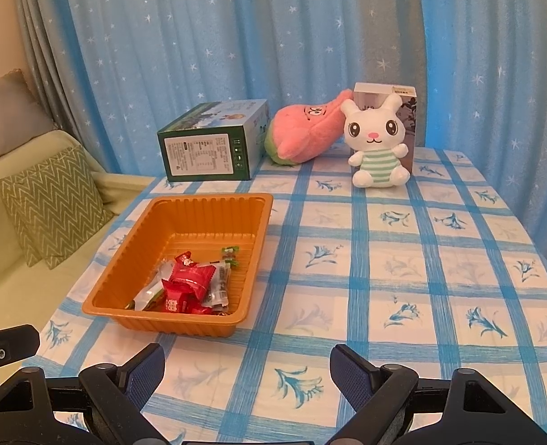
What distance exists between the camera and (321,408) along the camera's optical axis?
30.5 cm

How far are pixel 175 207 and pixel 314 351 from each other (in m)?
0.345

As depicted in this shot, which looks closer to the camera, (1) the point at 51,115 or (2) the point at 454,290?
(2) the point at 454,290

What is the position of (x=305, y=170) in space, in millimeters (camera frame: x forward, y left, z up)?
(755, -73, 118)

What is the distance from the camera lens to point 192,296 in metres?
0.409

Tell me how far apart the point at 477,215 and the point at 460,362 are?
0.340 meters

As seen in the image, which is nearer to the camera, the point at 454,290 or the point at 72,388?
the point at 72,388

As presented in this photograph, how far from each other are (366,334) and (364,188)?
357mm

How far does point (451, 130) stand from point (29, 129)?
1602mm

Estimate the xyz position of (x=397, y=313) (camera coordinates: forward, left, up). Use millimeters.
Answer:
(402, -161, -113)

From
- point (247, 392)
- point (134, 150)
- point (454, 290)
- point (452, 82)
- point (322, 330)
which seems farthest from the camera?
point (134, 150)

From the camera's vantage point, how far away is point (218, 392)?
12.96 inches

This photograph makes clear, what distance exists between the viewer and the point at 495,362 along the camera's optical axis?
1.039 ft

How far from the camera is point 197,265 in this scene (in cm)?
47.8

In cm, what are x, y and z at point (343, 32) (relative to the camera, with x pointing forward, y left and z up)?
(82.1, -20.2, 53.7)

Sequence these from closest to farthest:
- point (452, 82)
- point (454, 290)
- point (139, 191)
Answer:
point (454, 290) < point (452, 82) < point (139, 191)

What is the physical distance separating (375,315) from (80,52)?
60.30 inches

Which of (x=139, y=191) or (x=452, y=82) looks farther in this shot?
(x=139, y=191)

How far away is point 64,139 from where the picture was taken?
4.196ft

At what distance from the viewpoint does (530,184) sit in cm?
74.2

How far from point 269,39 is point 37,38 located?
3.726 feet

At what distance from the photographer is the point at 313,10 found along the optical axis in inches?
31.96

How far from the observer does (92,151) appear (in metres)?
1.421
